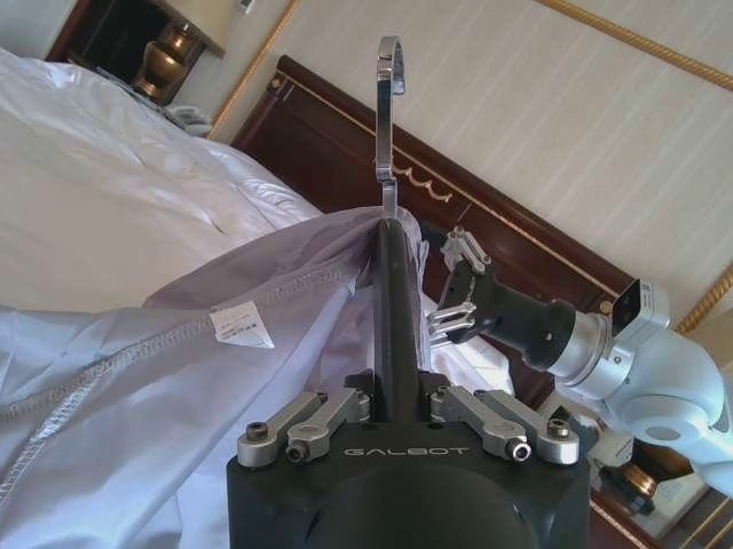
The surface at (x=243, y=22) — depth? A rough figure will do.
approx. 248cm
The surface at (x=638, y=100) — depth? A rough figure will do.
approx. 176cm
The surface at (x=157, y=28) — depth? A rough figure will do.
approx. 308cm
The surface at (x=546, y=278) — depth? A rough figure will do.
approx. 177cm
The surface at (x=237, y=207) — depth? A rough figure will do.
approx. 110cm
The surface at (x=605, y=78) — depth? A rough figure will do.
approx. 181cm
